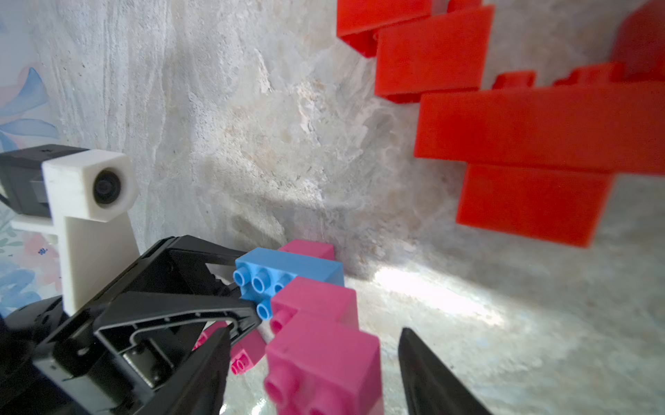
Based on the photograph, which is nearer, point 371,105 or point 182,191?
point 371,105

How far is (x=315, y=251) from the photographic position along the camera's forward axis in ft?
0.462

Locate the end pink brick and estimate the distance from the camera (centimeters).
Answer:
[324, 359], 7.3 centimeters

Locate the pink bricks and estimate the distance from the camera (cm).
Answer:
(316, 305), 9.5 cm

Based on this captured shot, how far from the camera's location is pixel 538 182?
6.5 centimetres

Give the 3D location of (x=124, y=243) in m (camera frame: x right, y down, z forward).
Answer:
(-0.134, 0.023, 0.162)

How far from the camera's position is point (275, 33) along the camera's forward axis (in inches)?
5.27

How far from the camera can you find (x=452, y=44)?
0.068 m

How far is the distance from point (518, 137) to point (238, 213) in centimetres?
17.4

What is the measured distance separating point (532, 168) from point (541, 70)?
41mm

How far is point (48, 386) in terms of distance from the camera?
126 mm

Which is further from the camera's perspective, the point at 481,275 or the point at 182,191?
the point at 182,191

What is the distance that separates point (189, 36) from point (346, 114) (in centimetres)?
14.1

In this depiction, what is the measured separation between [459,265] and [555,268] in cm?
3.3

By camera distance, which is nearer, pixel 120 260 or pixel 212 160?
pixel 120 260

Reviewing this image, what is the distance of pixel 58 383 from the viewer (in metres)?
0.118

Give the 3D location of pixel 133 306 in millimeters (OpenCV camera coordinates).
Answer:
(-98, 49, 123)

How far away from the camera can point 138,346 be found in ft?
0.406

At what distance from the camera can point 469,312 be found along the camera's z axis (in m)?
0.112
